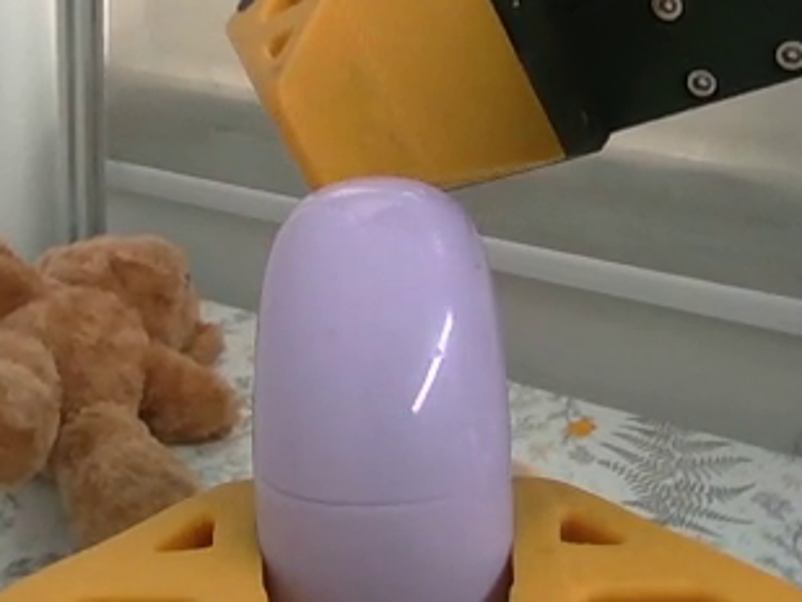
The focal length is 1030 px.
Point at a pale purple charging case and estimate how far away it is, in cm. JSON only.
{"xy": [385, 486], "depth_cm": 7.1}
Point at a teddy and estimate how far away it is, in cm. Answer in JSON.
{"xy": [89, 374], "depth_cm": 60.2}
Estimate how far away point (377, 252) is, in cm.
7.9
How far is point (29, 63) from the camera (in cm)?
91.8
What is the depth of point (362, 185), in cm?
8.7
